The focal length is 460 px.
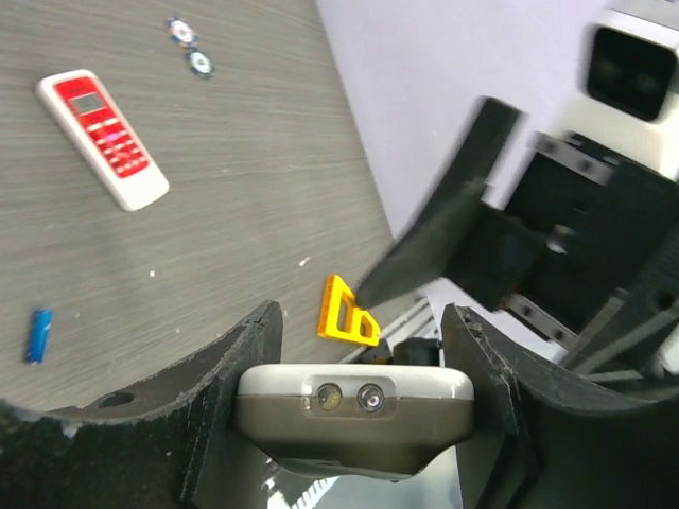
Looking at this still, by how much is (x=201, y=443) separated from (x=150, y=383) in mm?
18

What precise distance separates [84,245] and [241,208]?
20.2cm

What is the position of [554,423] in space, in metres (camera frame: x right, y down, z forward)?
(0.029, 0.023, 0.059)

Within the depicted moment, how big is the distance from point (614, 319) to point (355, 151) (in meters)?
0.736

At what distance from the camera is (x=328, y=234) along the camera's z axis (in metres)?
0.727

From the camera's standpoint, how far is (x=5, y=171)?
0.389 m

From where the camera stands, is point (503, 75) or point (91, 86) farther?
point (503, 75)

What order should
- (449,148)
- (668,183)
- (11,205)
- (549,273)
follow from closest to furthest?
(668,183), (549,273), (11,205), (449,148)

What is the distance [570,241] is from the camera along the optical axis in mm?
213

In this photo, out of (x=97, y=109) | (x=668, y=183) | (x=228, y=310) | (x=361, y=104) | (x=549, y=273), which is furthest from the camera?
(x=361, y=104)

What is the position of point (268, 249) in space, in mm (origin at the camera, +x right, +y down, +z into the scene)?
(-91, -6, 610)

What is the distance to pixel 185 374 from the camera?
3.53 inches

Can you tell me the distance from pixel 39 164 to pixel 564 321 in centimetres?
42.9

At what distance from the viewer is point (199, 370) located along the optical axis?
0.091 meters

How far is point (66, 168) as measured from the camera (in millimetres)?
428

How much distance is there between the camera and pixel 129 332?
1.430 ft

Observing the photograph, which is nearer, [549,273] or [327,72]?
[549,273]

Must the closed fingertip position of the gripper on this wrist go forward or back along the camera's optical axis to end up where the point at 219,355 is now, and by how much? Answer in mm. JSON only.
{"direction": "back", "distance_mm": 50}

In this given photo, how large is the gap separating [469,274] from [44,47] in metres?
0.441

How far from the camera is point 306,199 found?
0.703 metres

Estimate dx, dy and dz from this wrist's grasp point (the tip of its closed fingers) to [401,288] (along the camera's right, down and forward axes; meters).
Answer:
(0.022, -0.002, 0.074)

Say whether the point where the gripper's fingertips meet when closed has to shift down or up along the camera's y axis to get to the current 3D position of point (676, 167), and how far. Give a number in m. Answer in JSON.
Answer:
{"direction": "up", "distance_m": 0.060}

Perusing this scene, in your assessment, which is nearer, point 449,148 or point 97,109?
point 97,109

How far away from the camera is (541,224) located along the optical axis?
22.8 centimetres

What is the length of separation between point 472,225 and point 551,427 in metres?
0.190

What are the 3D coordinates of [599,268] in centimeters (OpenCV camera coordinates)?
(12.2, 0.7, 20.5)

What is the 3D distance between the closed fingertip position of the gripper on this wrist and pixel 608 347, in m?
0.096
